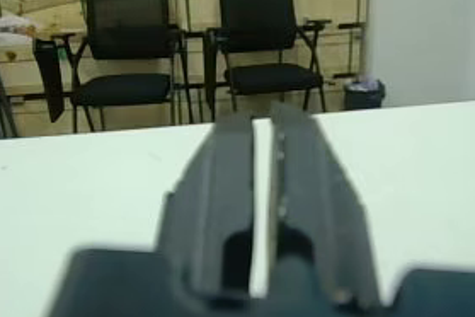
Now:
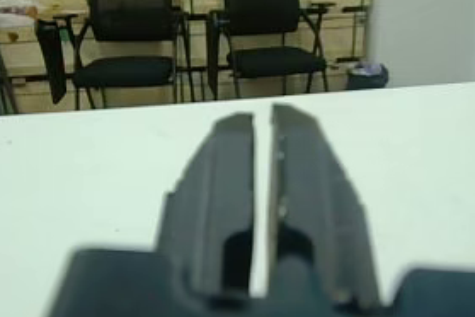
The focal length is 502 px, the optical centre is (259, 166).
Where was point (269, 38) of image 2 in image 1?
[266, 55]
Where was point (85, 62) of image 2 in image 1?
[83, 80]
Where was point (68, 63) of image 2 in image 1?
[66, 82]
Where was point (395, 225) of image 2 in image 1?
[392, 252]
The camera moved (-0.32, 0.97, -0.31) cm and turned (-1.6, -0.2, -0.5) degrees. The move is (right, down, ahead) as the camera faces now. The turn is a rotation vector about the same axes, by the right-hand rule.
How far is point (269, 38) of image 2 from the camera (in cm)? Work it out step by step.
Match in image 1: (266, 55)
Lens distortion: small
Without the rotation = (266, 55) rotated by (1.6, 0.2, 0.5) degrees = (269, 40)
Parallax in y = 40 - 38 = 2 px, too small to triangulate
Depth ~ 307.7 cm
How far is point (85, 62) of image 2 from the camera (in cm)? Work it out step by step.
Match in image 1: (83, 80)
Lens distortion: small
Without the rotation = (83, 80) rotated by (1.6, 0.2, 0.5) degrees = (85, 64)
Parallax in y = 64 - 62 = 2 px, too small to triangulate
Depth ~ 293.2 cm
